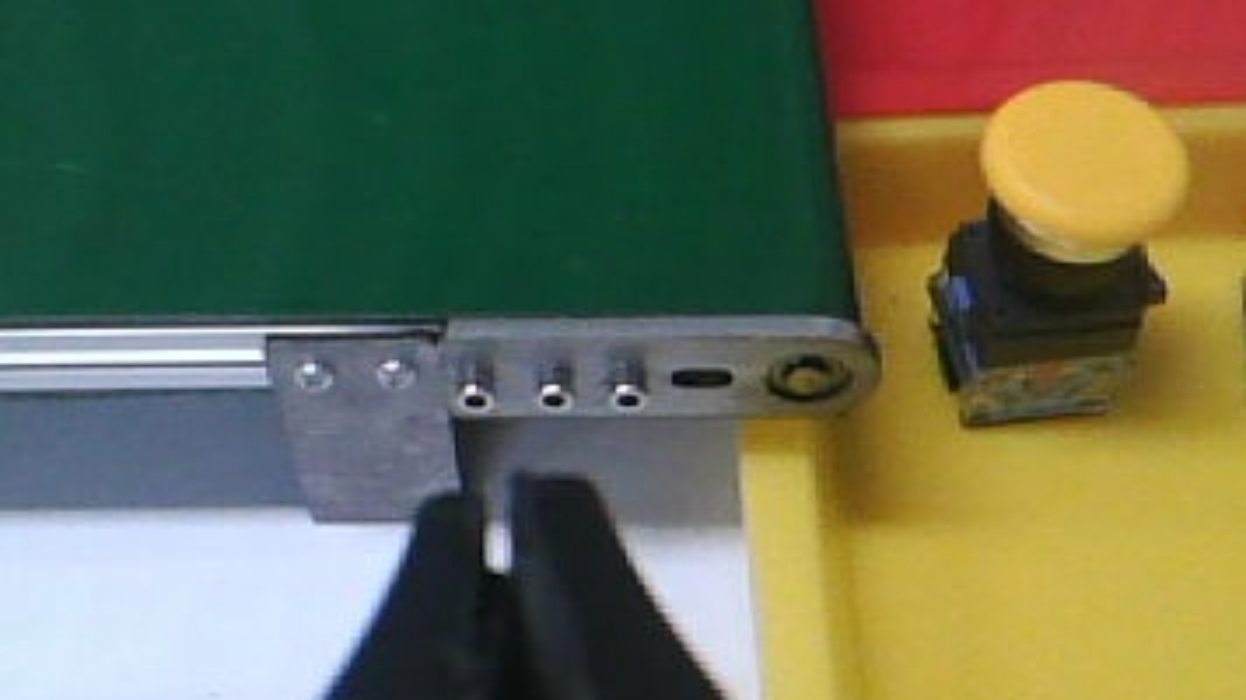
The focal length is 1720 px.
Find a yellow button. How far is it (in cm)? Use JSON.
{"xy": [1083, 166], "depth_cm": 32.3}
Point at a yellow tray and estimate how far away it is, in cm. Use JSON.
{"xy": [1223, 691], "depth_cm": 33.7}
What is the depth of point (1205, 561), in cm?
35.4
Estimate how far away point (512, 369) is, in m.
0.319
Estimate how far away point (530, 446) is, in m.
0.381
